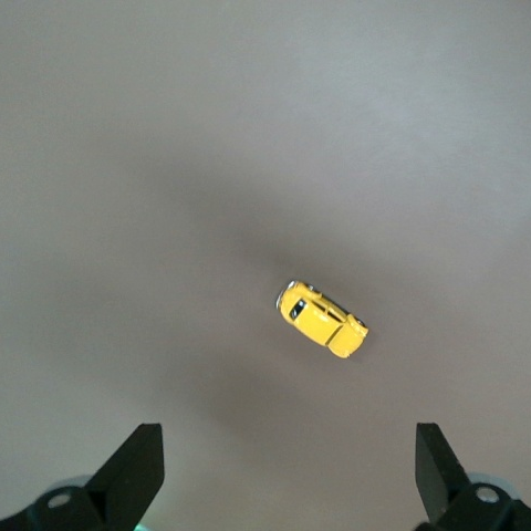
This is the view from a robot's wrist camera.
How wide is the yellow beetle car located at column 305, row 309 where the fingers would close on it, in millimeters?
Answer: 48 millimeters.
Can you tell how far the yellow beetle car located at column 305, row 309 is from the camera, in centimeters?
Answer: 47.1 centimeters.
